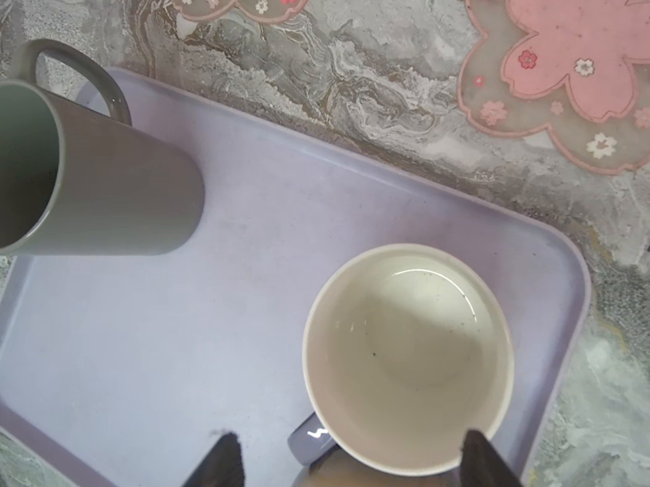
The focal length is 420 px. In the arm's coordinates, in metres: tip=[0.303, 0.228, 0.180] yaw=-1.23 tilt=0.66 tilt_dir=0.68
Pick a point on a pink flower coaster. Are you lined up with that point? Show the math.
Pink flower coaster: pixel (597, 34)
Where the gripper would land if lowered straight down: (410, 351)
Error right in the picture ≈ 0.113 m
Error up in the picture ≈ 0.173 m
Picture right, in the arm's axes = (cos(yaw), sin(yaw)) = (cos(-1.23), sin(-1.23)) = (0.334, -0.942)
Picture up, in the arm's axes = (-sin(yaw), cos(yaw)) = (0.942, 0.334)
Move = error right · picture right + error up · picture up = 0.113 · (0.334, -0.942) + 0.173 · (0.942, 0.334) = (0.201, -0.049) m
Goal = tip + move = (0.303, 0.228) + (0.201, -0.049) = (0.504, 0.179) m
Length of the move = √(0.201² + (-0.049)²) = 0.207 m
Lined up (within 0.02 m)? 0.207 ≥ 0.02, so no
